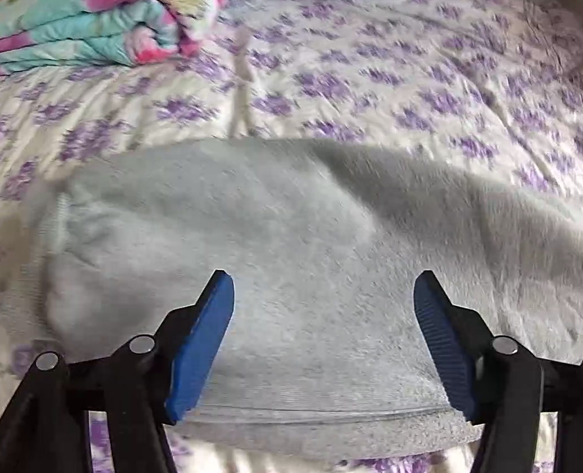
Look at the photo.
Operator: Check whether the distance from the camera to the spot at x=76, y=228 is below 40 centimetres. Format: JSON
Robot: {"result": true}
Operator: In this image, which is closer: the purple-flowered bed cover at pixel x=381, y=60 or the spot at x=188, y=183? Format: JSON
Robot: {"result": "spot at x=188, y=183"}
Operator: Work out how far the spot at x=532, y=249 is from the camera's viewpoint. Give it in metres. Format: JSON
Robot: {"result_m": 0.213}
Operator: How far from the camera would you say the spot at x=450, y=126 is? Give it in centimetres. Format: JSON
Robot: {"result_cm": 35.9}
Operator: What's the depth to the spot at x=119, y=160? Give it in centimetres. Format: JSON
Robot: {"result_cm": 17.5}
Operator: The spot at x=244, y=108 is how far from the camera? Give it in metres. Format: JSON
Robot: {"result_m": 0.332}
